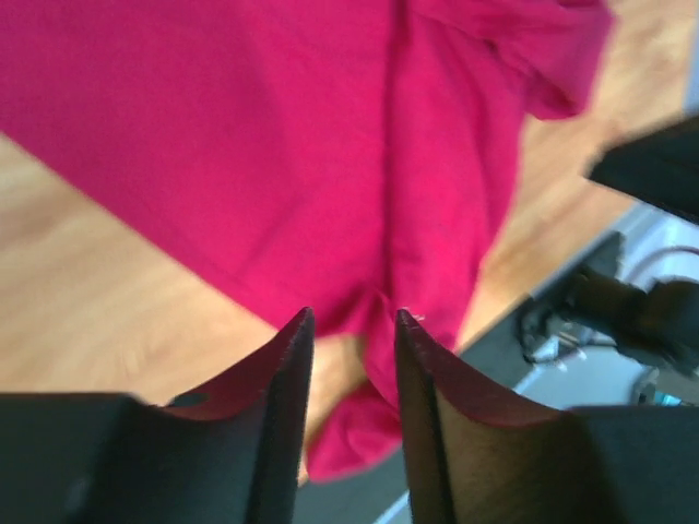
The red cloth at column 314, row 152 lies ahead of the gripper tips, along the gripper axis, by 134 mm.
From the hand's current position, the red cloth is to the left.
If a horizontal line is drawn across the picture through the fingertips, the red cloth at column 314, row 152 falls above it.
